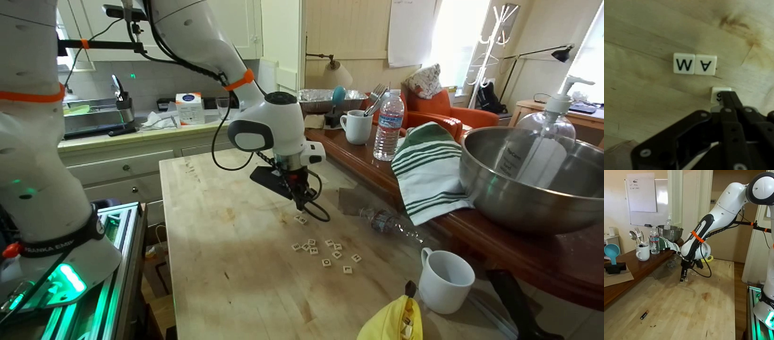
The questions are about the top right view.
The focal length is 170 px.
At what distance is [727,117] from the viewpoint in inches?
4.55

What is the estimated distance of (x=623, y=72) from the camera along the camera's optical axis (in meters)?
0.164

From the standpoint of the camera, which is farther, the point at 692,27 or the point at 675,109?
the point at 675,109

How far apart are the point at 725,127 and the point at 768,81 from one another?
0.091m

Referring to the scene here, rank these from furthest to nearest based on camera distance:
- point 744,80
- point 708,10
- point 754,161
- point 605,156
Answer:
point 605,156 → point 744,80 → point 708,10 → point 754,161

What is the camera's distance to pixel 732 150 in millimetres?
78

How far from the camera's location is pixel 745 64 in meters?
0.155

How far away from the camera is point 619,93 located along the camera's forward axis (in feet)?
0.582

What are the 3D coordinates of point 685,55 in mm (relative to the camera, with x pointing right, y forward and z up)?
(-3, 149, 25)

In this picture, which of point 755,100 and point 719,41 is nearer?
point 719,41

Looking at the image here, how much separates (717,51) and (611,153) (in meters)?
0.190

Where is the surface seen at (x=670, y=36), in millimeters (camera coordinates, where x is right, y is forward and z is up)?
(-15, 143, 40)

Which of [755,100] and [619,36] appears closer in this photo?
[619,36]

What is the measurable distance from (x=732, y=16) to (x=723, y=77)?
0.055 meters

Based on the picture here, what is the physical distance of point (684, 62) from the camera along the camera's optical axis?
0.498 ft

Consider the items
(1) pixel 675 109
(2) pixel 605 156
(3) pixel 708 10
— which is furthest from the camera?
(2) pixel 605 156

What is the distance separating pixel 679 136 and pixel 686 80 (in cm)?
7.7

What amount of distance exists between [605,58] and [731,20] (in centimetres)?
11.3

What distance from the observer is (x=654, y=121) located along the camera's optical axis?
7.81 inches

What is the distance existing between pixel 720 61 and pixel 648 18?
7.0 centimetres

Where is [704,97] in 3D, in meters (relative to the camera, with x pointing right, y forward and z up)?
(0.016, 0.177, -0.013)

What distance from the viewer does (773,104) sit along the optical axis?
180 mm

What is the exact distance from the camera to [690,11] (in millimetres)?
133
